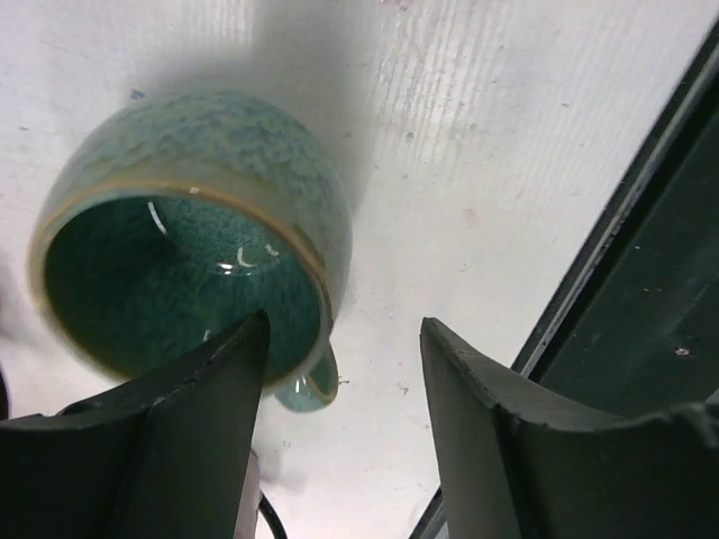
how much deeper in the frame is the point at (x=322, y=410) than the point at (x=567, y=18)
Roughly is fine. 14 cm
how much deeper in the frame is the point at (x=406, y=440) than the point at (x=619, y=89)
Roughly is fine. 15 cm
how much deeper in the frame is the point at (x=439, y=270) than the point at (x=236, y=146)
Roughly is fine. 11 cm
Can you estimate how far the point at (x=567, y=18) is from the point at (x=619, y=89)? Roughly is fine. 4 cm
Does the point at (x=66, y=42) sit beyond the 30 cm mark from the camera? no
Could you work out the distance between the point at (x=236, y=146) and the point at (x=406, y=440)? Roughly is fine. 27 cm
